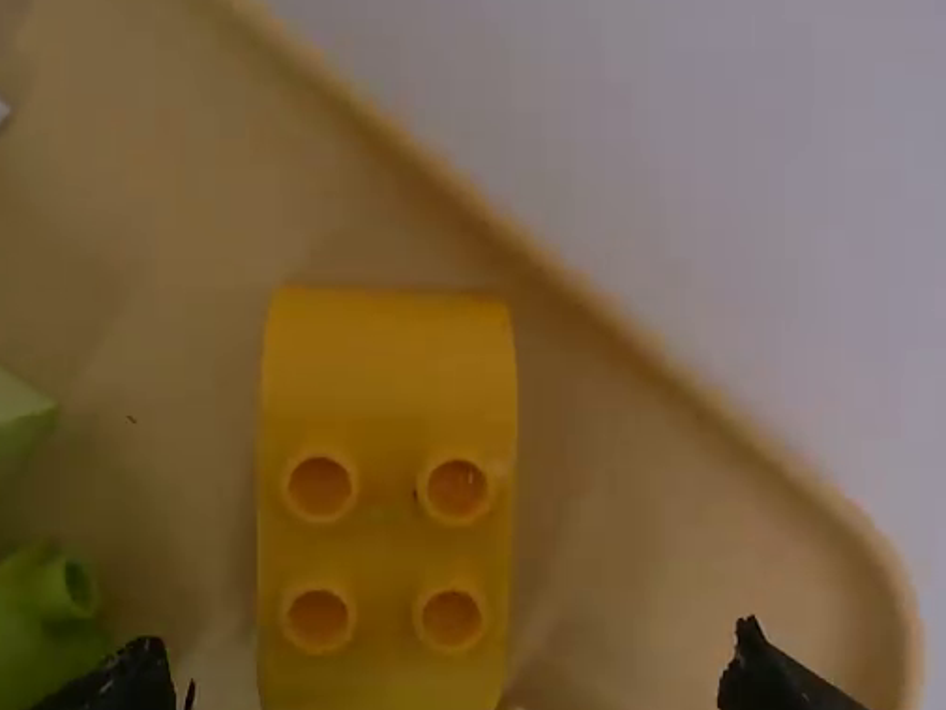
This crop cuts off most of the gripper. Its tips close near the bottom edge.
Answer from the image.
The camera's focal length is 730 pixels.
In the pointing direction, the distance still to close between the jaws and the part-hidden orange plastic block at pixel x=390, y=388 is 1 cm.
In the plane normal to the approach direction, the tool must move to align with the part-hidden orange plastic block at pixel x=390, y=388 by 1 cm left and 4 cm up.
